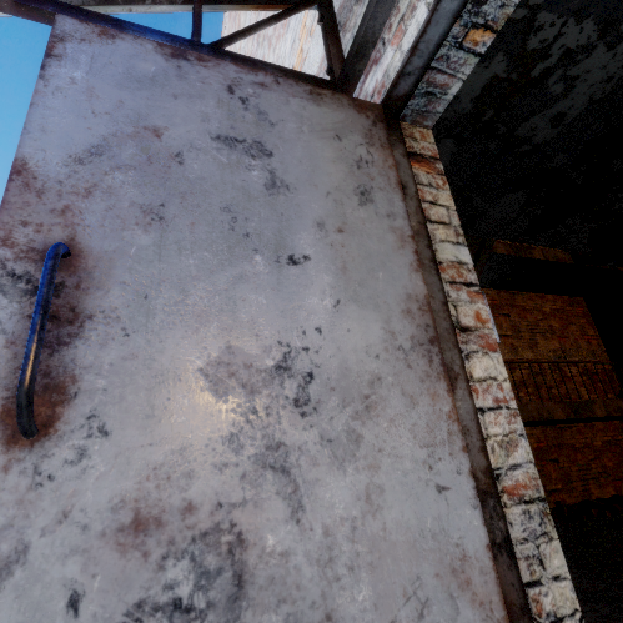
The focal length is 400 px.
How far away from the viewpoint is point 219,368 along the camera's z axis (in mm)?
975

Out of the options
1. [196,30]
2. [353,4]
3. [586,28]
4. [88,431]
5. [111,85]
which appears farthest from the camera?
[586,28]

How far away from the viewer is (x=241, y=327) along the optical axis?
3.41 feet

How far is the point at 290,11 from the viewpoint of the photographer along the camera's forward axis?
2.19 metres

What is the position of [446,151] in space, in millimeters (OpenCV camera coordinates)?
(1142, -1344, 3313)

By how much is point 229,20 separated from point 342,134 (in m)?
8.77

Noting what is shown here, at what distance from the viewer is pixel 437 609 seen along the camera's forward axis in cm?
89

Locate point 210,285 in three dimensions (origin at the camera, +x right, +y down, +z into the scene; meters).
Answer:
(-0.26, -0.07, 1.07)

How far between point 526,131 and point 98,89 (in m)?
3.20

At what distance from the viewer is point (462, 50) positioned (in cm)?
154

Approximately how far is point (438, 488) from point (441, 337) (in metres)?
0.47

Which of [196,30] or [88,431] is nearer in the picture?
[88,431]

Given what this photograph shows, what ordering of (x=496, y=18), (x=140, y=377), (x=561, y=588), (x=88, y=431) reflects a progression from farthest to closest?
(x=496, y=18) → (x=561, y=588) → (x=140, y=377) → (x=88, y=431)

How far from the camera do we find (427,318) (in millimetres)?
1254

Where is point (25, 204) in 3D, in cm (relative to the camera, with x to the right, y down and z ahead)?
(-69, -26, 101)

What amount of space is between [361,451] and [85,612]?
61 centimetres

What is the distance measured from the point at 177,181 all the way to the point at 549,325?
11301 millimetres

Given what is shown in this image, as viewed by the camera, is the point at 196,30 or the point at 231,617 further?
the point at 196,30

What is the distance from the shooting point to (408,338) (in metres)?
1.20

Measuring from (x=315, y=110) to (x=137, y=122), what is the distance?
65cm

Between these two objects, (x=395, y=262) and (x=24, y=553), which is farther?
(x=395, y=262)

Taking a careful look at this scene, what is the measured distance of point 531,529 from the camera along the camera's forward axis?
1122 mm

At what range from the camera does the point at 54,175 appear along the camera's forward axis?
1.06 m
